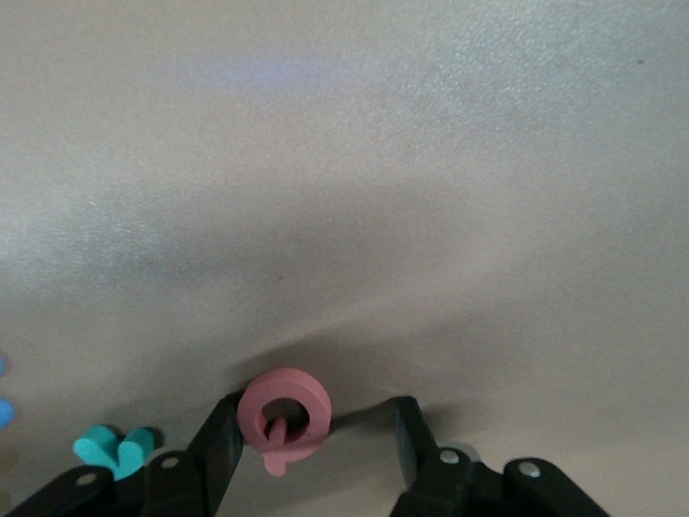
Query: Estimate the distance between the camera and pixel (431, 282). Report lengths in millimeters.
Result: About 138 mm.
Query: Estimate depth: pixel (0, 208). Report lengths in millimeters.
Result: About 138 mm.
Query: how far away is pixel (456, 242) from the camera in this shot
Report lengths in millimeters.
Result: About 135 mm.
Query: Are the camera and pixel (303, 317) separated by more than 240 mm?
Result: No.
Query: What's the range from the camera to pixel (203, 61), in millimeters?
Result: About 126 mm.
